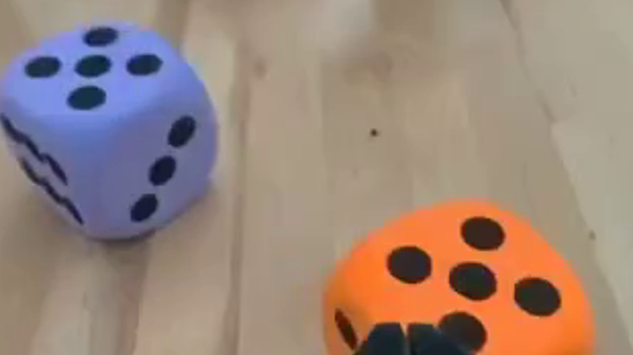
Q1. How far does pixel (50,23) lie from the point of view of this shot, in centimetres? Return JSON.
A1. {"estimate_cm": 47.9}

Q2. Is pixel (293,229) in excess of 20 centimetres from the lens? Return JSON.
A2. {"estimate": true}

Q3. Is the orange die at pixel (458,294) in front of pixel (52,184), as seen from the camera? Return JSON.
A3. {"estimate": true}

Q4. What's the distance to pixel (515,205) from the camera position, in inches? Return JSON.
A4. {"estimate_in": 14.4}

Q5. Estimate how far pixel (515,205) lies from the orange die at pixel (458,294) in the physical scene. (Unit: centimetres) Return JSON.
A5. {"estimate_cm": 15.4}

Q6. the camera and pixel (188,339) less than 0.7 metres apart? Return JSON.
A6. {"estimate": true}

